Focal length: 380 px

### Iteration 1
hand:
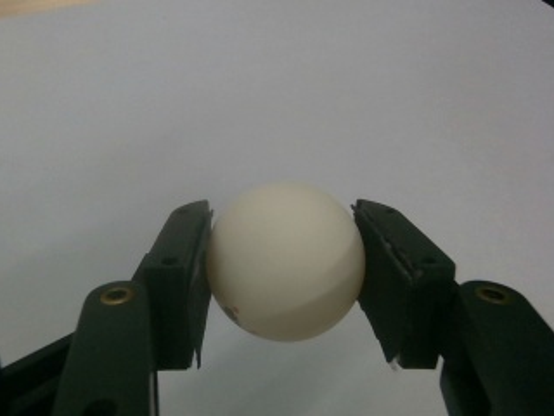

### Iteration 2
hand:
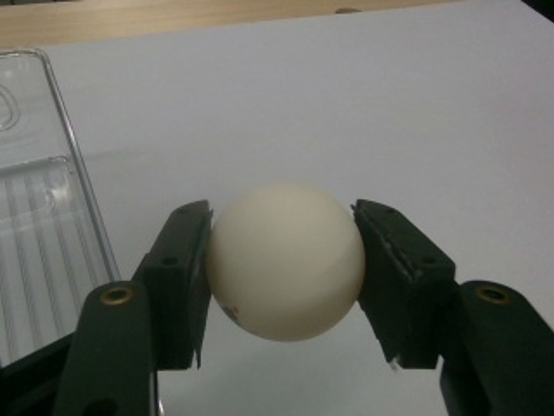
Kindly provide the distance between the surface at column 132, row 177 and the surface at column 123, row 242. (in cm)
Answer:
4.5 centimetres.
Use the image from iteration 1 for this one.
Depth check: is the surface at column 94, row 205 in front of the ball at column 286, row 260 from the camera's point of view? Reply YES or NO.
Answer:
NO.
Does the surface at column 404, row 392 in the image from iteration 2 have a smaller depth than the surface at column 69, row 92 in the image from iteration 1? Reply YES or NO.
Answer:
YES.
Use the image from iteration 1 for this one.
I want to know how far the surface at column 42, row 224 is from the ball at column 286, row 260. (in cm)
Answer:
15.5 centimetres.
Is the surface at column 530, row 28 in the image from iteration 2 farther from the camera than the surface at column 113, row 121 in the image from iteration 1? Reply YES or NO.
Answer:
YES.
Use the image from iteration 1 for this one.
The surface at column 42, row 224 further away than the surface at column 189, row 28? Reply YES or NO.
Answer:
NO.
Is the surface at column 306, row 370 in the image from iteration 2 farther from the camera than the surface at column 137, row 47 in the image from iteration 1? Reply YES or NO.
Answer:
NO.
